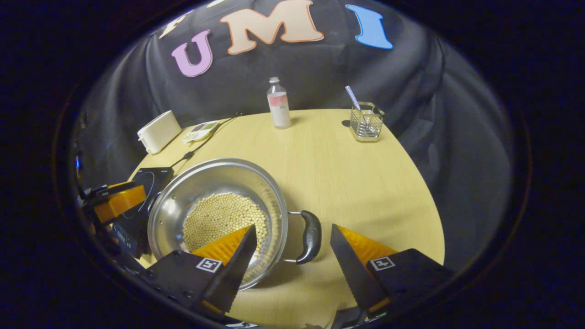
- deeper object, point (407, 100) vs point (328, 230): Point (407, 100)
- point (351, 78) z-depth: 44.6 cm
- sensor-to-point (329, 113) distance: 55.5 cm
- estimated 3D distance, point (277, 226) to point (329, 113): 53.9 cm
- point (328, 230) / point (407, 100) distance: 69.4 cm
